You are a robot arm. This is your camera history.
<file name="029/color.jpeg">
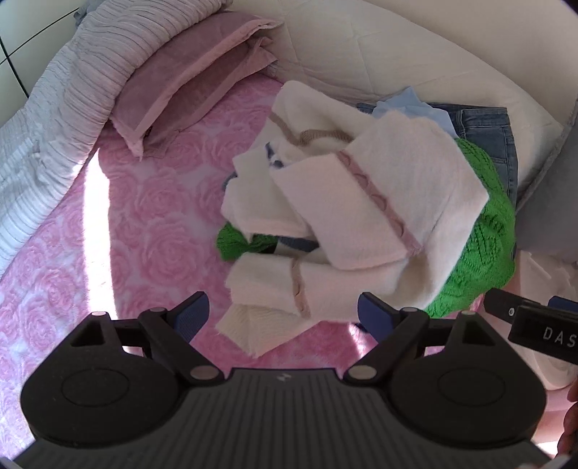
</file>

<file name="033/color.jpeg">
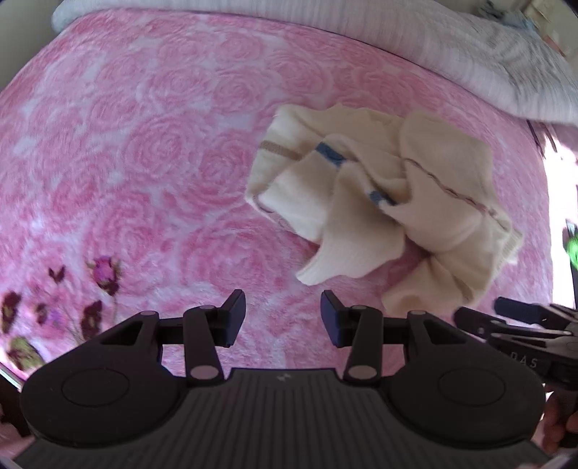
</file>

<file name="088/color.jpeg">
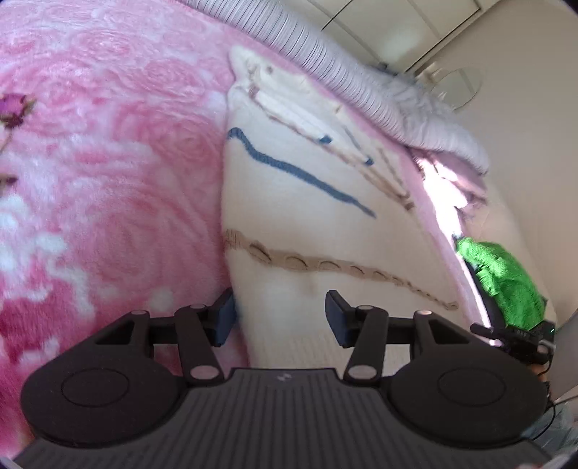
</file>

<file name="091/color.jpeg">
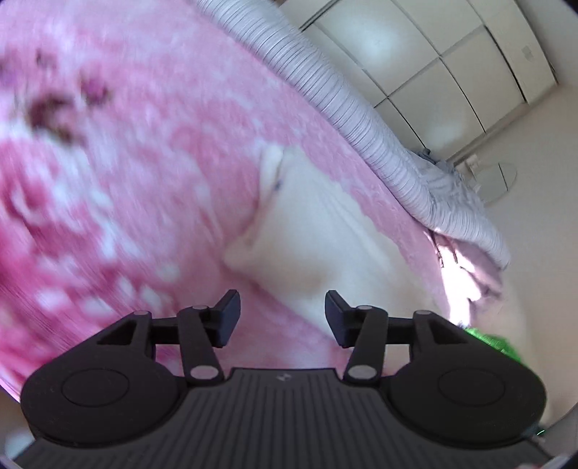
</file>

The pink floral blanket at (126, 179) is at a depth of 17.3 cm.
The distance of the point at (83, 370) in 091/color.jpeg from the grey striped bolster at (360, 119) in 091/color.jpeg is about 85.8 cm.
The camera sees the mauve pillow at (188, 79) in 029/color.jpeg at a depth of 51.9 cm.
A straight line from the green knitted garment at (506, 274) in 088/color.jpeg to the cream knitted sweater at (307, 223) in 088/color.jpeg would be 84.7 cm long.
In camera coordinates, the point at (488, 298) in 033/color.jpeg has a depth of 33.2 cm.
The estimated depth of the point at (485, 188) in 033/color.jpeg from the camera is 31.1 cm.
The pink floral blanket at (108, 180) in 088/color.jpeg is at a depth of 14.5 cm.
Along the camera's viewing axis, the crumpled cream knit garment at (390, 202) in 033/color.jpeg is 25.1 cm out.
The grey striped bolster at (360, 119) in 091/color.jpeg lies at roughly 76.1 cm from the camera.
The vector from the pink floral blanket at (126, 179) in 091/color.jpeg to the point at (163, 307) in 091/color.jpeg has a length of 9.8 cm.
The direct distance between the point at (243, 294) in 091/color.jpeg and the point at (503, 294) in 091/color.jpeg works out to 141.8 cm.
